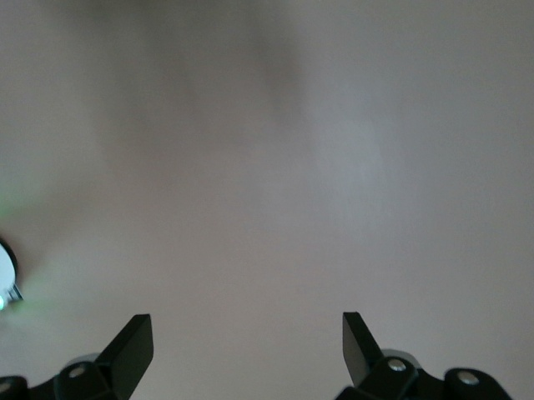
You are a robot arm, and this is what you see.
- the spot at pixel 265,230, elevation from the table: 0.000 meters.
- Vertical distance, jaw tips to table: 0.315 meters.
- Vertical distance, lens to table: 0.445 meters.
